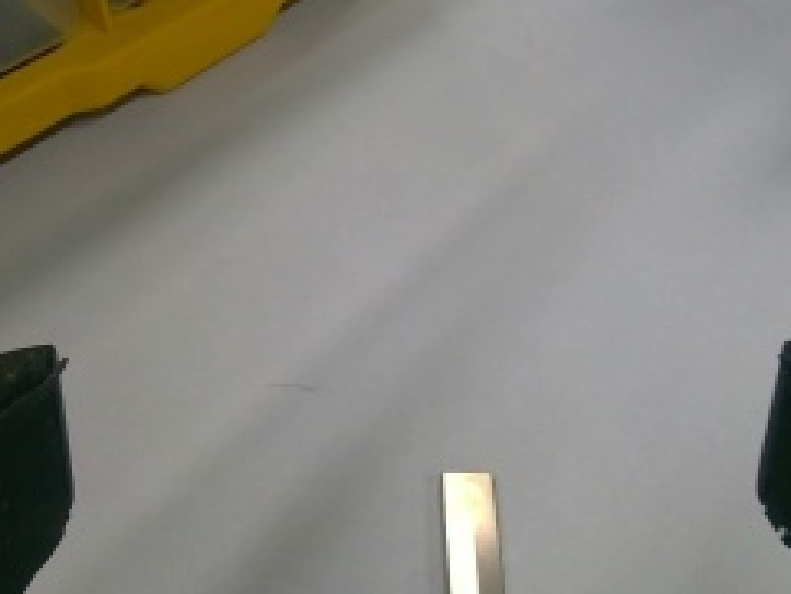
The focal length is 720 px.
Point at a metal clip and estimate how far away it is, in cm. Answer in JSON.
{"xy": [474, 559], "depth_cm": 15.5}
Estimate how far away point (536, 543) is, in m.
0.16
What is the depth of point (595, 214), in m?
0.22
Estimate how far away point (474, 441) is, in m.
0.17
